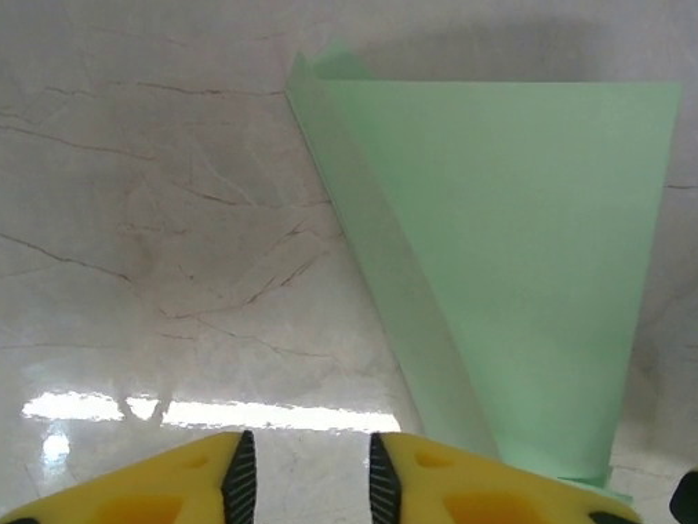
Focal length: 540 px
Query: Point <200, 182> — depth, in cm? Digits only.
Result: 11.7
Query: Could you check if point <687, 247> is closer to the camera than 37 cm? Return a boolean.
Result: True
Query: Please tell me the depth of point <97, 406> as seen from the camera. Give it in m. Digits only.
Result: 0.121
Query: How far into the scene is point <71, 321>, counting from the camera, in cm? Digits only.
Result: 11.5
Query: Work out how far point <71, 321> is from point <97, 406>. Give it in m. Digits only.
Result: 0.021
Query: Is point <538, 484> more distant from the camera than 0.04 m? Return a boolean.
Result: True
